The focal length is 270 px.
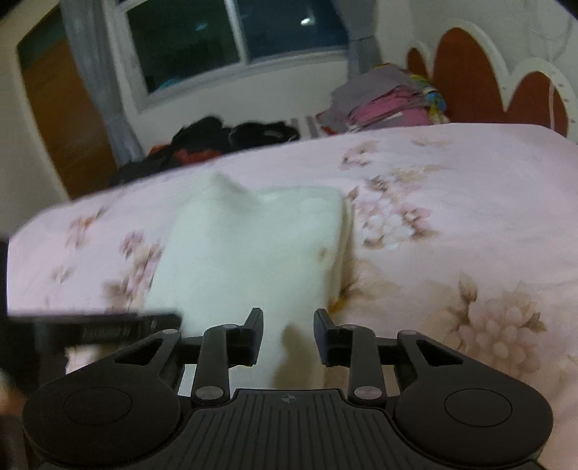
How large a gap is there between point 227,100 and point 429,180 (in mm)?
1802

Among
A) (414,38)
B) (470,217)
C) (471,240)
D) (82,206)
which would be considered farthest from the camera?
(414,38)

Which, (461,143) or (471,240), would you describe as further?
(461,143)

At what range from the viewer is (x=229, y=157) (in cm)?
54.9

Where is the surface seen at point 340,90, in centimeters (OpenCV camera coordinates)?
(32.3, -99.6, 145.6)

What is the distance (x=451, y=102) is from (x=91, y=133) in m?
2.65

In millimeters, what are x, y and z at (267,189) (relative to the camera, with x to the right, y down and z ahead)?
(-33, -92, 405)

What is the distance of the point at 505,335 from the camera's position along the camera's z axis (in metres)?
0.16

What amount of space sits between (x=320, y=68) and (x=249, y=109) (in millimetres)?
597

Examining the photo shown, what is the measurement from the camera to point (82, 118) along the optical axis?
1.60 metres

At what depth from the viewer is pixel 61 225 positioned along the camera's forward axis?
0.51 m

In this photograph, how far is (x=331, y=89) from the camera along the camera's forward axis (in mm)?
1664

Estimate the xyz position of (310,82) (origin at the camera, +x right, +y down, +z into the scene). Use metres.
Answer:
(0.148, -1.181, 1.641)

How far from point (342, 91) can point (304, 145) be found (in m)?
1.25

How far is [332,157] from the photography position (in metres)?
0.45

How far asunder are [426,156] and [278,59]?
1683 millimetres

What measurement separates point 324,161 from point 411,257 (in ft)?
0.85

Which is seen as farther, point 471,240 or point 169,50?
point 169,50

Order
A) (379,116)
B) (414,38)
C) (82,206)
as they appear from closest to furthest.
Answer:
(82,206)
(379,116)
(414,38)

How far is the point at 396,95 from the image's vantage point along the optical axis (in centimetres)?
109.5

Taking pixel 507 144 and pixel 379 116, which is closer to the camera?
pixel 507 144

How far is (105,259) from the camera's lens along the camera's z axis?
354 mm

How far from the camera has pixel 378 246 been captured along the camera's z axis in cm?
27.6
